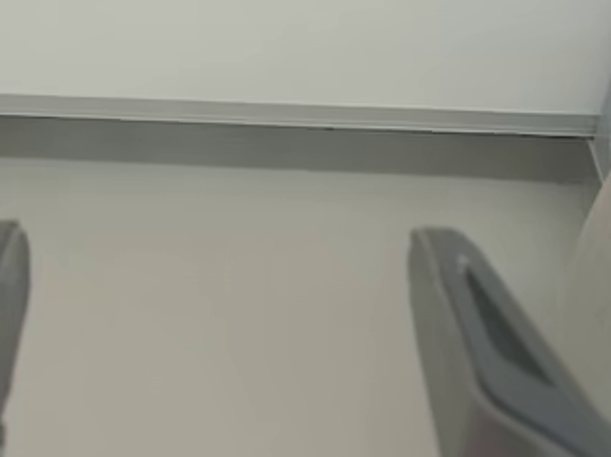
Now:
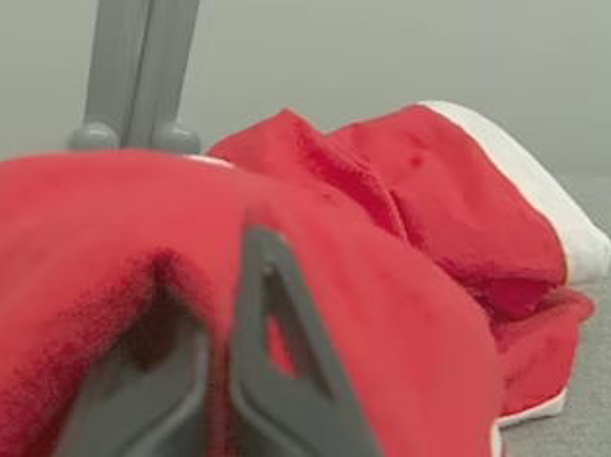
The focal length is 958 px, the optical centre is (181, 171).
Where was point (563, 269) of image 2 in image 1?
out of view
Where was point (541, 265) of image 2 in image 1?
out of view
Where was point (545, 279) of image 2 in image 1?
out of view
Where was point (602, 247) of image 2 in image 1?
out of view
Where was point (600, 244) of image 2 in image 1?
out of view
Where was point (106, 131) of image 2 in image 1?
out of view
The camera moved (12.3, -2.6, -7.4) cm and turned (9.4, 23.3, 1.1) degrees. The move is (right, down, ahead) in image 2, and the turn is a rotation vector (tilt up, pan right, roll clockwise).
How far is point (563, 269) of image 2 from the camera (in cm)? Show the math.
Same point in image 1: out of view, so can't triangulate
Depth by eye ≈ 38.1 cm
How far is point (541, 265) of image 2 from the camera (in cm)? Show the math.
Same point in image 1: out of view, so can't triangulate
Depth by eye ≈ 37.8 cm
